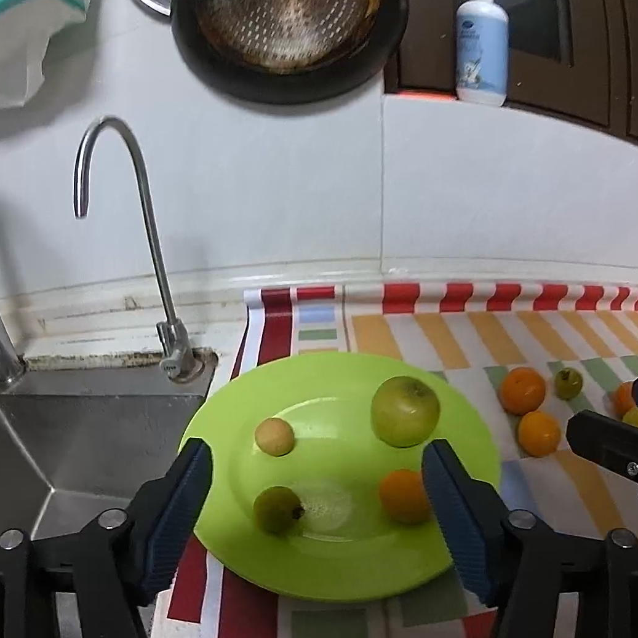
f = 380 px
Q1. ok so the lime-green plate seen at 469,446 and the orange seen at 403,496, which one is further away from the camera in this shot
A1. the lime-green plate

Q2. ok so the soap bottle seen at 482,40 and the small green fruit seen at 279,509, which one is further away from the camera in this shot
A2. the soap bottle

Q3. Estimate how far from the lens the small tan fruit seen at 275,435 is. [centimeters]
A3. around 25.1 cm

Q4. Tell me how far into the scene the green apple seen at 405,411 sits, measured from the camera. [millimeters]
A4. around 241 mm

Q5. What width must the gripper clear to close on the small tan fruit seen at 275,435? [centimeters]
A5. around 2.7 cm

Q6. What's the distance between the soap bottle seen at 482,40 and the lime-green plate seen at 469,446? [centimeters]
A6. around 40.9 cm

